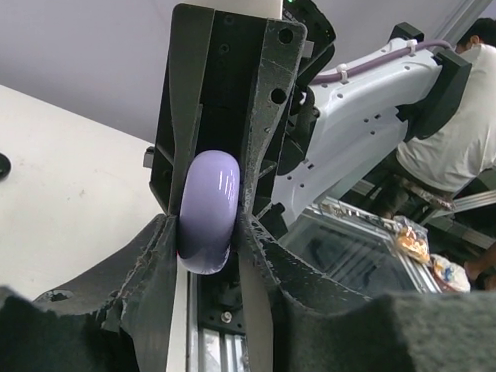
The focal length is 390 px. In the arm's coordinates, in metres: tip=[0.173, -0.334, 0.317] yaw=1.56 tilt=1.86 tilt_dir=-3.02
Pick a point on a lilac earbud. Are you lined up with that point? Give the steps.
Lilac earbud: pixel (211, 190)
Going straight down, the gripper lands at: (206, 222)
Error right in the image ~ -0.005 m
Error up in the image ~ -0.002 m
Image right, in the arm's axes = (cos(yaw), sin(yaw)) = (cos(1.56), sin(1.56)) = (0.011, 1.000)
Image up, in the arm's axes = (-sin(yaw), cos(yaw)) = (-1.000, 0.011)
Move = error right * image right + error up * image up = -0.005 * (0.011, 1.000) + (-0.002) * (-1.000, 0.011) = (0.002, -0.005) m
Target = tip + move = (0.173, -0.334) + (0.002, -0.005) = (0.175, -0.339) m
Distance to move = sqrt(0.002**2 + (-0.005)**2) = 0.005 m
Lined up (within 0.02 m)? 0.005 < 0.02, so yes
